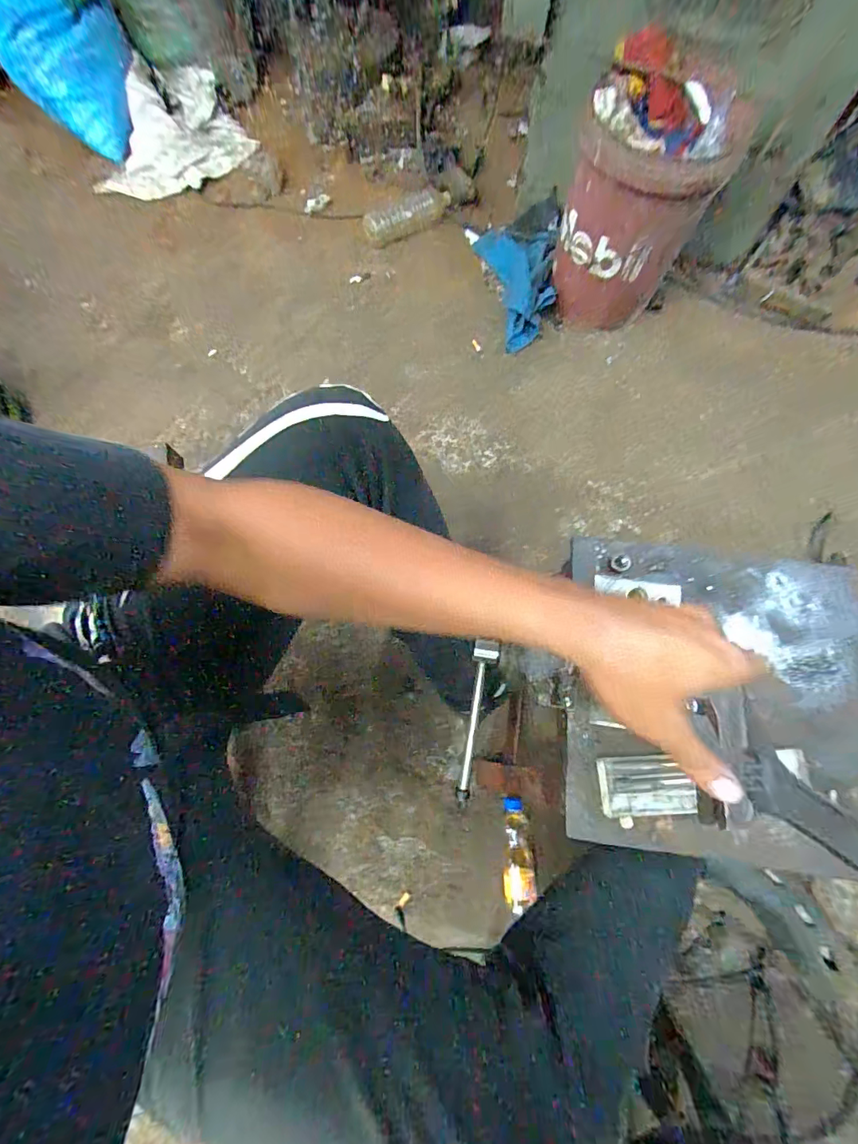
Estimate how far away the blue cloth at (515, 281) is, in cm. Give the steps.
Edges: (490, 230), (527, 347)
True size ≈ 30.5 cm
Size in the image = sqrt((527 - 490)^2 + (347 - 230)^2) = 123 px
Focal length ≈ 450 px
Depth = focal length * true size / size in the image = 450 * 30.5 / 123 = 111.6 cm
